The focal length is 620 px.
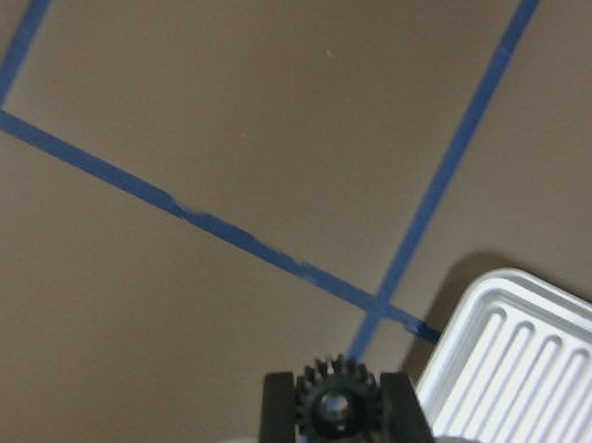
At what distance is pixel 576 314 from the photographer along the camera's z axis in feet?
1.211

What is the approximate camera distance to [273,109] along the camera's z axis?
0.337m

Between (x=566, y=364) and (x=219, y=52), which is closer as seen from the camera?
(x=219, y=52)

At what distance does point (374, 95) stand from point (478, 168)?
7.4 cm

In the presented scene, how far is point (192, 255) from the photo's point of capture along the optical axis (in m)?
0.347

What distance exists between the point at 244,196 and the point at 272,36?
8.9 centimetres

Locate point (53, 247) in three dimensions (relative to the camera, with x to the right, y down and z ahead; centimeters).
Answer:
(-13.4, 1.5, 34.0)

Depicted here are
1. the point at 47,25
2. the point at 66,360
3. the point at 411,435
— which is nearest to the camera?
the point at 411,435

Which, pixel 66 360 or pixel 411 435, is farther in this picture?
pixel 66 360

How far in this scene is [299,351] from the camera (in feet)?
1.187

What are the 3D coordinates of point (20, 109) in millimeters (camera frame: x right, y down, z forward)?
(-148, -60, 327)

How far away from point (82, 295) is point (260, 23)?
180mm

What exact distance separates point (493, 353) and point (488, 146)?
0.405 feet

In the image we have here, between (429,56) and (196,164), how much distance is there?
0.469ft

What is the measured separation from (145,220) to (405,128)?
0.155 meters

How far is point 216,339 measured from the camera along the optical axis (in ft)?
1.170

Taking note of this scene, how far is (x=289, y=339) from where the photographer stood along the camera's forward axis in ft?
1.181

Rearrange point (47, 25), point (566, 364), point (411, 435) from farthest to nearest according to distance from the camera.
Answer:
point (566, 364), point (47, 25), point (411, 435)

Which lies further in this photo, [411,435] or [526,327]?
[526,327]

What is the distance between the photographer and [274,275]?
1.159 ft

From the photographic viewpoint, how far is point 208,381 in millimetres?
360

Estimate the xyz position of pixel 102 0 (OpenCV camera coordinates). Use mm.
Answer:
(-103, -117, 321)

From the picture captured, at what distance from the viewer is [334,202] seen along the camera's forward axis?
1.145ft
